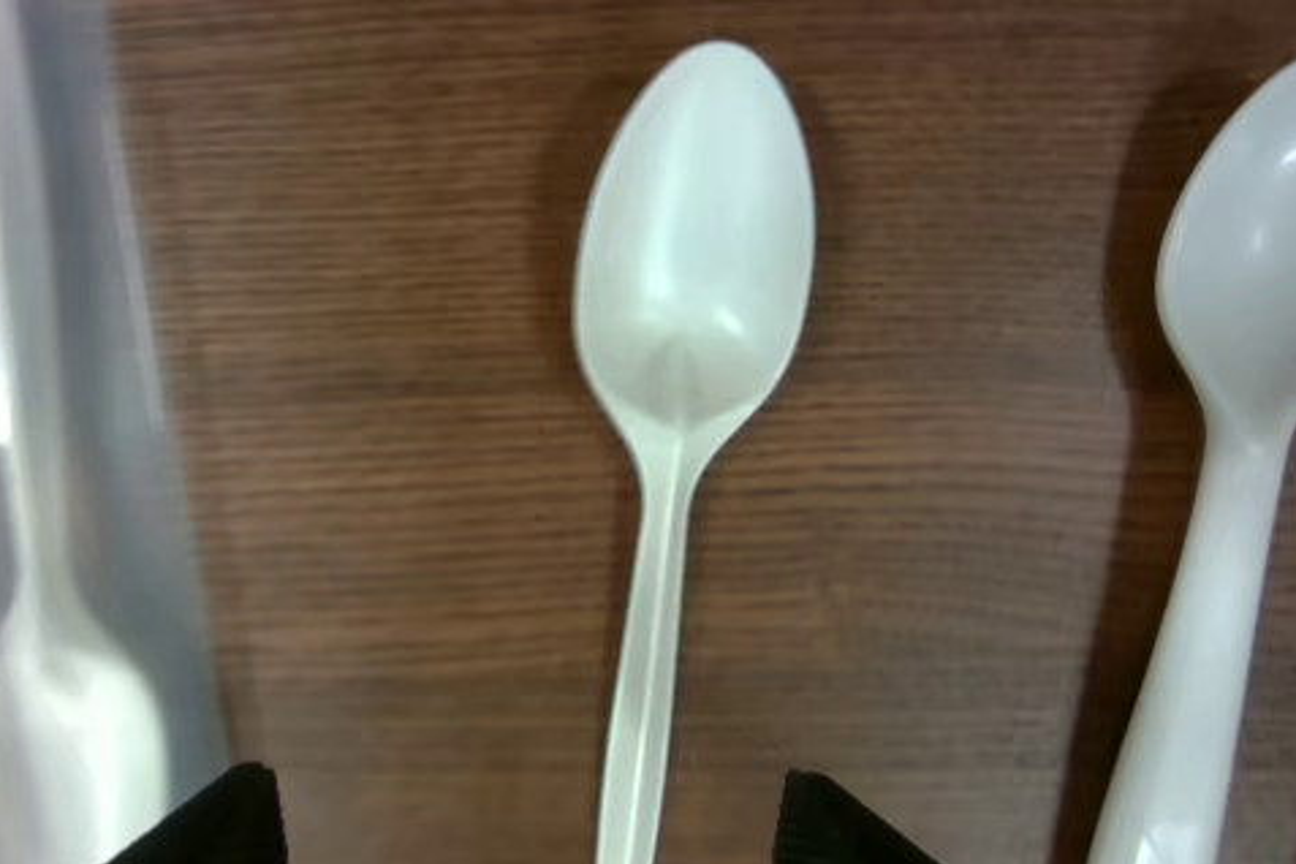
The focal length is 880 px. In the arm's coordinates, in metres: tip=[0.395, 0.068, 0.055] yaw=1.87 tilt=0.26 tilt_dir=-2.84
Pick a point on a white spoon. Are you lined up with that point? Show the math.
White spoon: pixel (1281, 213)
Spot straight below the gripper: (528, 617)
Error right in the image ≈ 0.116 m
Error up in the image ≈ 0.071 m
Image right, in the arm's axes = (cos(yaw), sin(yaw)) = (cos(1.87), sin(1.87)) = (-0.295, 0.956)
Image up, in the arm's axes = (-sin(yaw), cos(yaw)) = (-0.956, -0.295)
Move = error right × image right + error up × image up = 0.116 × (-0.295, 0.956) + 0.071 × (-0.956, -0.295) = (-0.102, 0.090) m
Goal = tip + move = (0.395, 0.068) + (-0.102, 0.090) = (0.293, 0.158) m
Length of the move = √((-0.102)² + 0.090²) = 0.136 m
Lined up (within 0.02 m)? 0.136 ≥ 0.02, so no
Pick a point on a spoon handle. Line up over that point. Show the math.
Spoon handle: pixel (1161, 827)
Spot straight below the gripper: (528, 617)
Error right in the image ≈ 0.113 m
Error up in the image ≈ -0.035 m
Image right, in the arm's axes = (cos(yaw), sin(yaw)) = (cos(1.87), sin(1.87)) = (-0.295, 0.956)
Image up, in the arm's axes = (-sin(yaw), cos(yaw)) = (-0.956, -0.295)
Move = error right × image right + error up × image up = 0.113 × (-0.295, 0.956) + (-0.035) × (-0.956, -0.295) = (0.000, 0.118) m
Goal = tip + move = (0.395, 0.068) + (0.000, 0.118) = (0.395, 0.186) m
Length of the move = √(0.000² + 0.118²) = 0.118 m
Lined up to begin with (within 0.02 m)? 0.118 ≥ 0.02, so no
